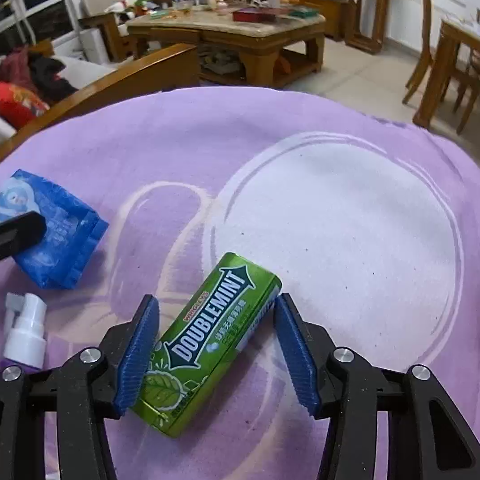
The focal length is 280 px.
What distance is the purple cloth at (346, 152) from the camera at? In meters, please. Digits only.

0.170

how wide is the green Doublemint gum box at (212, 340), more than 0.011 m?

Yes.

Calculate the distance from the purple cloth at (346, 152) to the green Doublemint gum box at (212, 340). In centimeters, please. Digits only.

15.1

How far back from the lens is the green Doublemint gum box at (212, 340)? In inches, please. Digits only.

4.0

